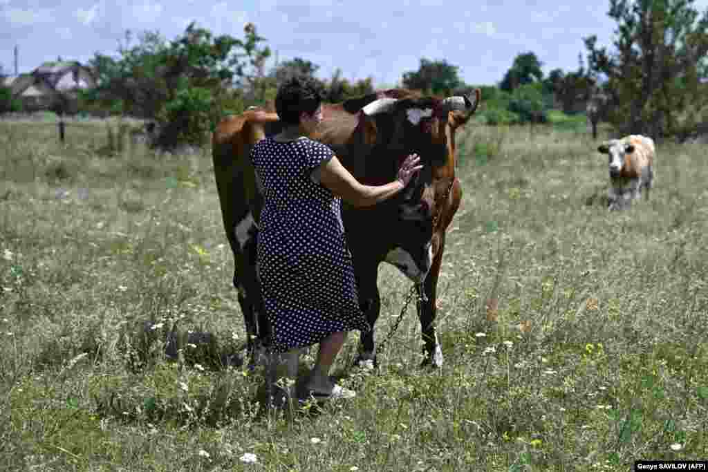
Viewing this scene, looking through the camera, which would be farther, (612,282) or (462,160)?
(462,160)

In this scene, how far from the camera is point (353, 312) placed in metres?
4.13

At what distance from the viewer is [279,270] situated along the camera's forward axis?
4.01m

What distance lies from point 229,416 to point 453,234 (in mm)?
5596

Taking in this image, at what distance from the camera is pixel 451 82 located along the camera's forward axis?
49.5 m

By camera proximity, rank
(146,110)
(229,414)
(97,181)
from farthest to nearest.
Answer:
(146,110)
(97,181)
(229,414)

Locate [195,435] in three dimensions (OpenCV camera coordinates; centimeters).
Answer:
(-85, 107, 399)

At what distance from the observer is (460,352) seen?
505 cm

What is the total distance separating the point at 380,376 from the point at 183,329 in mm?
1735

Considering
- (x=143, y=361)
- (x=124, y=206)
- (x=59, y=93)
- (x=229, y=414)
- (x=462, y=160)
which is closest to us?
(x=229, y=414)

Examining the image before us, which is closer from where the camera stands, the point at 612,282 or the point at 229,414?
the point at 229,414

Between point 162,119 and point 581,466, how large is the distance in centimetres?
1667

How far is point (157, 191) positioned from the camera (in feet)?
42.5

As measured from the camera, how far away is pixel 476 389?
430cm

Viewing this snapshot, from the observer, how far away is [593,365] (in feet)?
15.8

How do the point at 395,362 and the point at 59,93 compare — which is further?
the point at 59,93

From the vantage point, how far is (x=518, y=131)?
3303 cm

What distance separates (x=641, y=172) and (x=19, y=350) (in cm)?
1120

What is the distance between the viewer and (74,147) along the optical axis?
61.0 ft

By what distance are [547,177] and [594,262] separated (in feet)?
26.7

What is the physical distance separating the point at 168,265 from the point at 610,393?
15.1 feet

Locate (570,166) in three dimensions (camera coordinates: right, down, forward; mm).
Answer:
(5207, -1683, 17984)

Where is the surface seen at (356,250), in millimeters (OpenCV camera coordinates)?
(16, 93, 4797)
